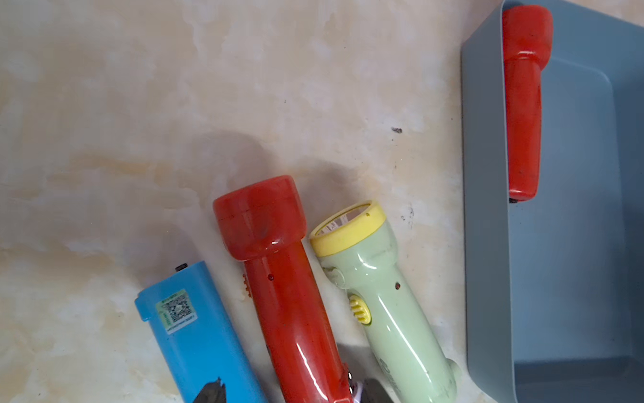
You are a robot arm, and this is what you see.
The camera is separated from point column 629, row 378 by 26.5 cm.
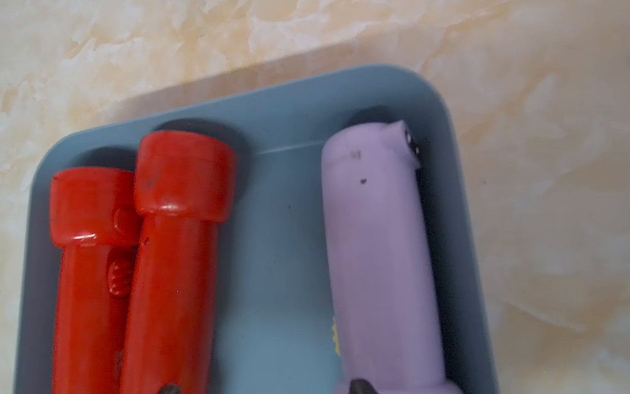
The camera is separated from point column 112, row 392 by 12.9 cm.
